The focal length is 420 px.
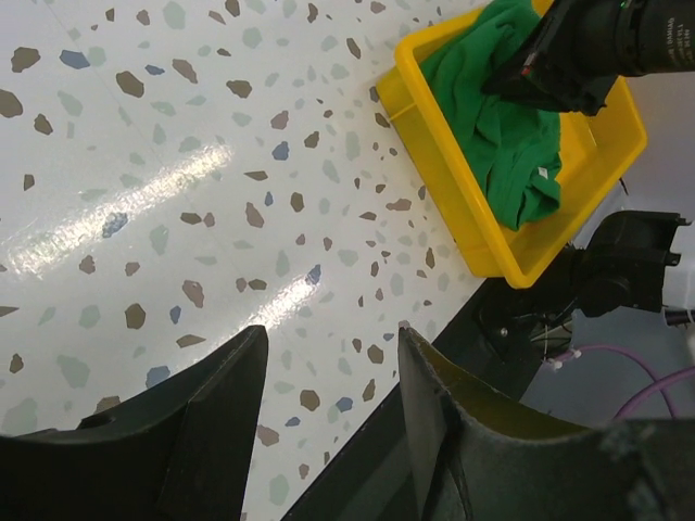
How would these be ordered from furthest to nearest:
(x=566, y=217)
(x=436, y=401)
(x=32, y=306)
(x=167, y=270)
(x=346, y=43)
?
(x=566, y=217), (x=346, y=43), (x=167, y=270), (x=32, y=306), (x=436, y=401)

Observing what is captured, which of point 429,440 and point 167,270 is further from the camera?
point 167,270

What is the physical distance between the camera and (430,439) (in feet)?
0.296

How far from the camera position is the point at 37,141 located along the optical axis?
251mm

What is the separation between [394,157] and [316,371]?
211mm

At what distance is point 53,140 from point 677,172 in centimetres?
72.0

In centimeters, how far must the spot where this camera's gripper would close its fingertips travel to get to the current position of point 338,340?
20.3

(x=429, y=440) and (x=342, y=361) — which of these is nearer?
(x=429, y=440)

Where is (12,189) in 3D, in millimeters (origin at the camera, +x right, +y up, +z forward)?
(-198, 43, 242)

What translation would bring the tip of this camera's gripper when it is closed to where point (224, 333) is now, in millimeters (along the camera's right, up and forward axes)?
(-84, -25, 150)

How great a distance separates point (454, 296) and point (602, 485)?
39.8 centimetres

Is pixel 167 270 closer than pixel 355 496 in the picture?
Yes

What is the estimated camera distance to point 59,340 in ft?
0.805

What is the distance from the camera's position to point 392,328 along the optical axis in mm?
379

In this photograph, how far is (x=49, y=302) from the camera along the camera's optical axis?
0.245m

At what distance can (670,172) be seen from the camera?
1.946 ft

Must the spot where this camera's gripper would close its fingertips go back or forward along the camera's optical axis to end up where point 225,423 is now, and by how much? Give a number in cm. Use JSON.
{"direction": "back", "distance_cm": 5.2}

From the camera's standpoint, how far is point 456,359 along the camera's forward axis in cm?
41.2

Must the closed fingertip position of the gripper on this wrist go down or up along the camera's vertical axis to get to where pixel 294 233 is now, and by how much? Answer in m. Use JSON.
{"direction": "up", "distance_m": 0.048}

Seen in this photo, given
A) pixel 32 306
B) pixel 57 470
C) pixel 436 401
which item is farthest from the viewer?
pixel 32 306

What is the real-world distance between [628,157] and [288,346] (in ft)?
1.653

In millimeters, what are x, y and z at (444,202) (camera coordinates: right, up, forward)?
(88, 60, 412)

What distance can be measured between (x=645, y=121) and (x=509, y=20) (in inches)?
12.09

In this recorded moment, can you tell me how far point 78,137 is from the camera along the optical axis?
10.34 inches

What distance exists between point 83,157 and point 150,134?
0.148 feet

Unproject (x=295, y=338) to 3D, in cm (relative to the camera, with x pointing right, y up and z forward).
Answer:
(-4.5, -5.7, 32.8)

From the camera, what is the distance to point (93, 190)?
0.264 meters
